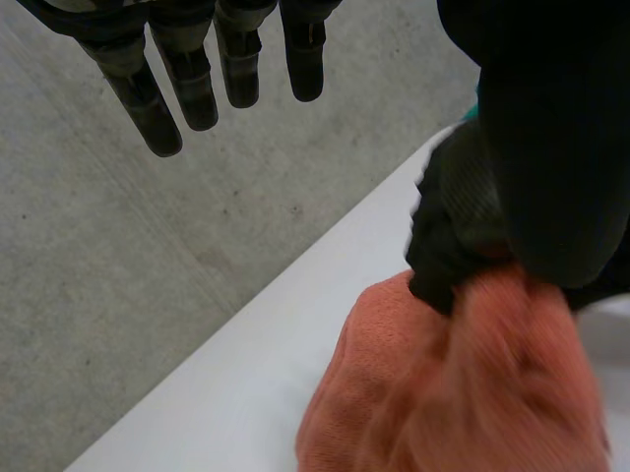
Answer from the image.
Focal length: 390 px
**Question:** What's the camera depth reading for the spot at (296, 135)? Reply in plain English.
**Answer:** That's 748 mm.

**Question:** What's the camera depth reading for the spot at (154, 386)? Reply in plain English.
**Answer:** That's 618 mm.

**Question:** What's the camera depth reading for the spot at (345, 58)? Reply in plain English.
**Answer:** That's 802 mm.

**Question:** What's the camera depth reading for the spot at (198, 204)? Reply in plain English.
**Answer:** That's 655 mm.

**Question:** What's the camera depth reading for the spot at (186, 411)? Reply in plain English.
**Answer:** That's 489 mm.

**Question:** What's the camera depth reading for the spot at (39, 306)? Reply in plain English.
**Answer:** That's 545 mm.

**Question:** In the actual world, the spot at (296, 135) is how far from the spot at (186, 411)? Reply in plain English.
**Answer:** Around 511 mm, point to point.

